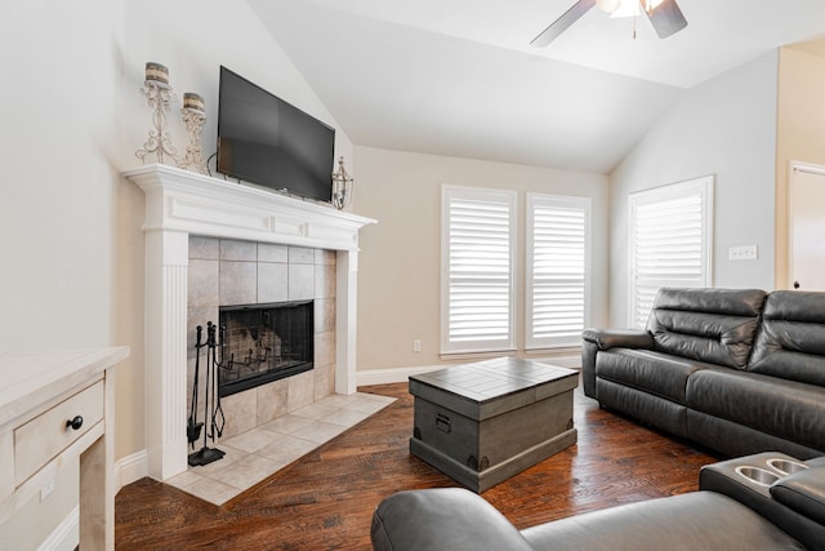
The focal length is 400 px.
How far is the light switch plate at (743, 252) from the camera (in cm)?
362.3
